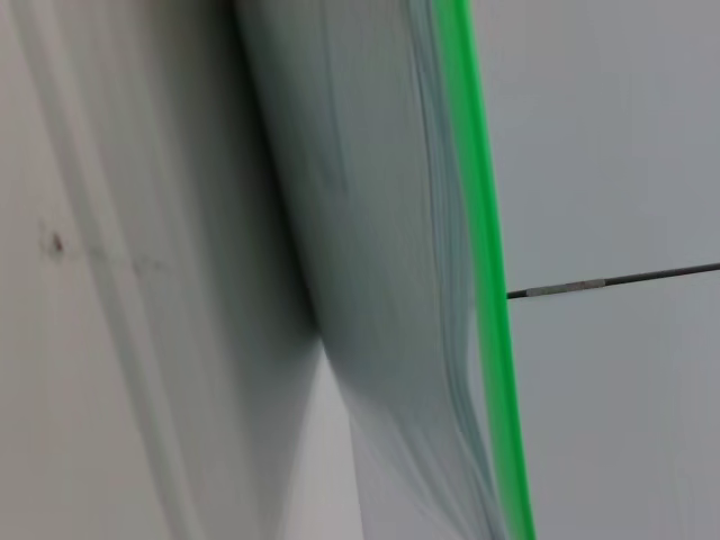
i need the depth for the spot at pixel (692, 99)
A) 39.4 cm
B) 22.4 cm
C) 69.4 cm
A) 39.4 cm
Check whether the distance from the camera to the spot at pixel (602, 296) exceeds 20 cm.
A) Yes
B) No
A) Yes
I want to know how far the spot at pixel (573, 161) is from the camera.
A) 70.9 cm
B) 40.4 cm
B) 40.4 cm
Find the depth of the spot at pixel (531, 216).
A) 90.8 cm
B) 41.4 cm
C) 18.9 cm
B) 41.4 cm
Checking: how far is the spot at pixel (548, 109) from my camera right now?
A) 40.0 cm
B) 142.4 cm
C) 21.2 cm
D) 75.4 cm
A) 40.0 cm
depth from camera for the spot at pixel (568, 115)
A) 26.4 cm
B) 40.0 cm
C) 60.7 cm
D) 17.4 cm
B) 40.0 cm
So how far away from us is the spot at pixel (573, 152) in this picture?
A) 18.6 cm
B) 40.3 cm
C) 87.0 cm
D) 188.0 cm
B) 40.3 cm
